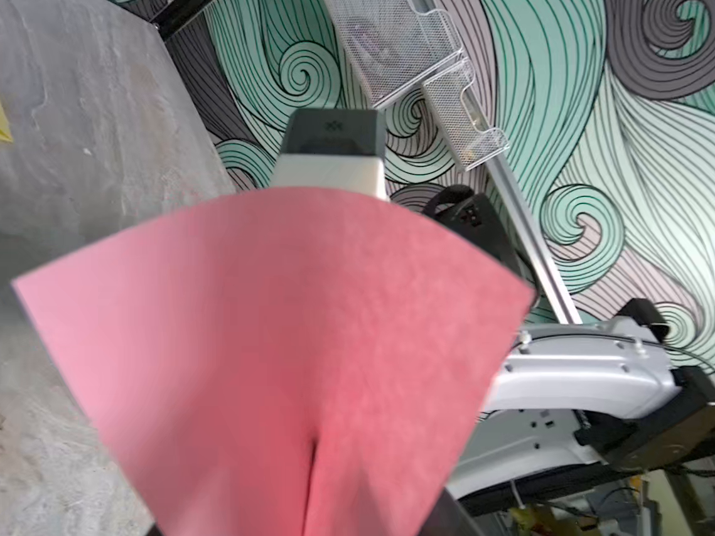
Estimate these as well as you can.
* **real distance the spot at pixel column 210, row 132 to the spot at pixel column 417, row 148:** 40.1 centimeters.
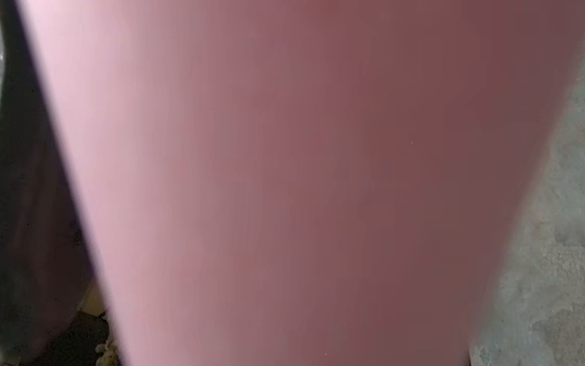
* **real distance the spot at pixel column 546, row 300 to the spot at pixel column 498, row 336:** 4.3 centimeters.
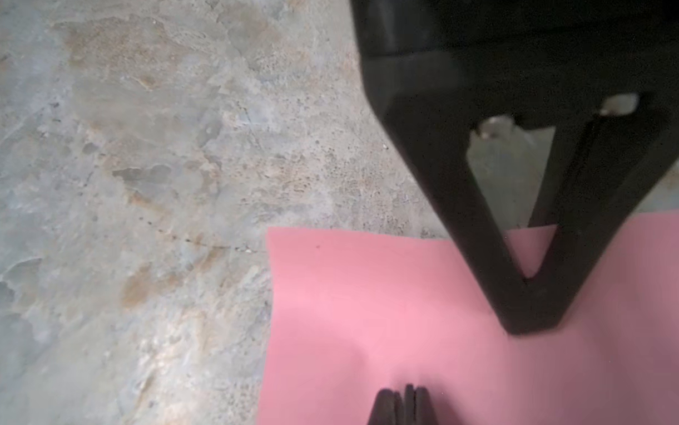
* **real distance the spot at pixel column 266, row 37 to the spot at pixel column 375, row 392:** 15.5 centimeters.
